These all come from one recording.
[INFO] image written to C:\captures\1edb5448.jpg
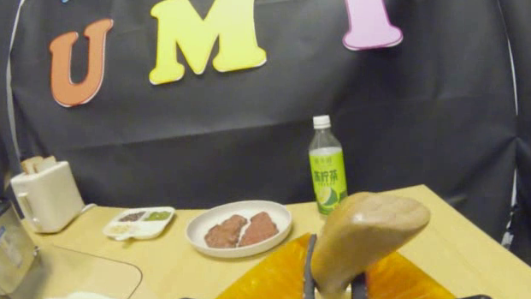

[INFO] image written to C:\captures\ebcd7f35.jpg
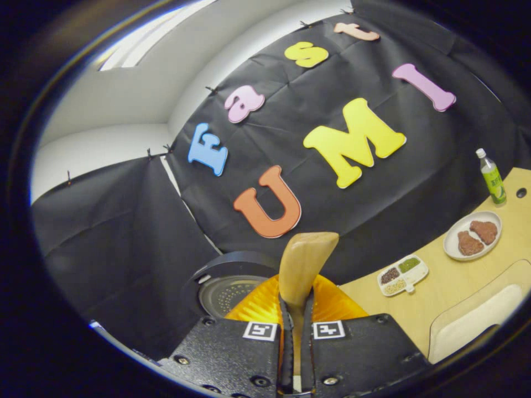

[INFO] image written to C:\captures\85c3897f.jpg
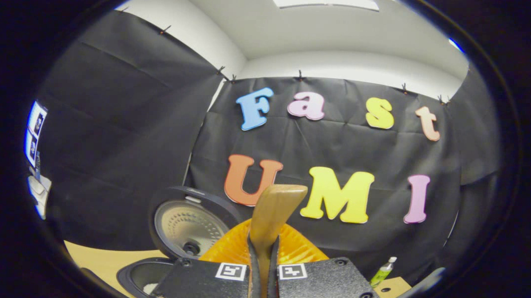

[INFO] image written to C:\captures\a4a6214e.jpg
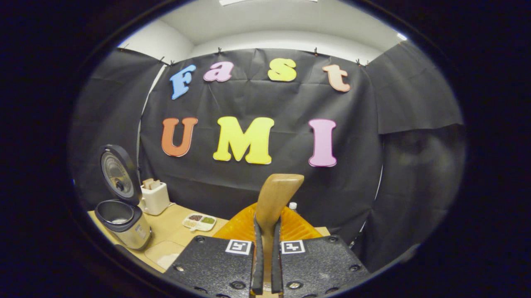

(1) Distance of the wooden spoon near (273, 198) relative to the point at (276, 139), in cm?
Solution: 69.2
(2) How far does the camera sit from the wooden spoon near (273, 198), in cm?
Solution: 9.3
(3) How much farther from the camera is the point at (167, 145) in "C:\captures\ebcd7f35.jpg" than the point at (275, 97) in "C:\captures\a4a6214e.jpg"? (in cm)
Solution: 34.8
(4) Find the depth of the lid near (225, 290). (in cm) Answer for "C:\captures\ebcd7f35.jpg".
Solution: 21.2
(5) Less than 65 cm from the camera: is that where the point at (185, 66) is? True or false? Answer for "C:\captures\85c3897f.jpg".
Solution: False
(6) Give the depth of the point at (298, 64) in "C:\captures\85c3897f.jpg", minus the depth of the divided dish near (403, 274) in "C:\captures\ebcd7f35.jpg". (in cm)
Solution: 139.6
